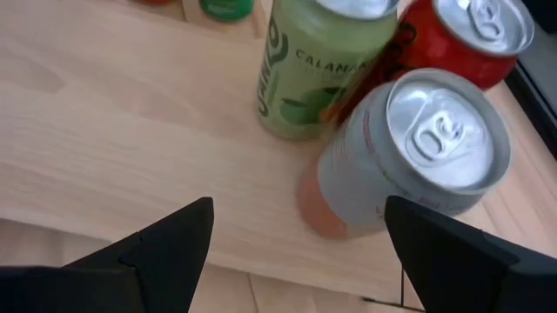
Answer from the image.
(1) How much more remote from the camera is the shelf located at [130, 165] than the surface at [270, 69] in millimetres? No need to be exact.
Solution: 35
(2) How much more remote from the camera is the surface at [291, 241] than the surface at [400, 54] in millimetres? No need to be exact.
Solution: 56
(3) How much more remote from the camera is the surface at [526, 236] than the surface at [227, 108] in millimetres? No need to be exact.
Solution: 59
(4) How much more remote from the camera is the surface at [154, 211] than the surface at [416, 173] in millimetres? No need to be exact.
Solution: 98
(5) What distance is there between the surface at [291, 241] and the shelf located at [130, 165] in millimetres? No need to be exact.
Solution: 133
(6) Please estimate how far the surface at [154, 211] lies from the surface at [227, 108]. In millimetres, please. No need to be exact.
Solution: 101
